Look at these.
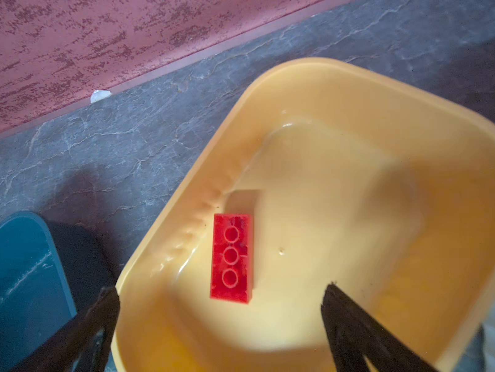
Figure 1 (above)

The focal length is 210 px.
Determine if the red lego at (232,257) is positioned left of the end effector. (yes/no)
no
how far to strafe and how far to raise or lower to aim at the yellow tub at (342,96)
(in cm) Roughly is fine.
right: 9 cm, then up: 7 cm
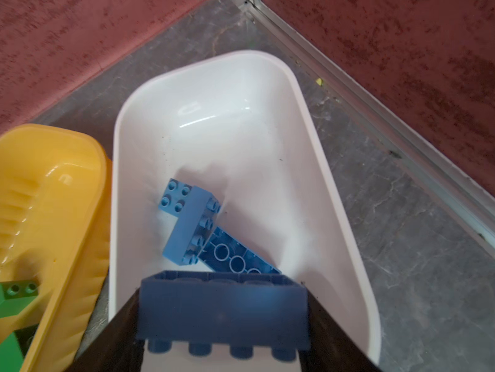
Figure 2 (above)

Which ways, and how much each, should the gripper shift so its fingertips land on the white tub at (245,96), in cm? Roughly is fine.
right: 3 cm, then up: 6 cm, then forward: 18 cm
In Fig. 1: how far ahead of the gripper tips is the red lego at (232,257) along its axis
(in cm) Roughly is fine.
7 cm
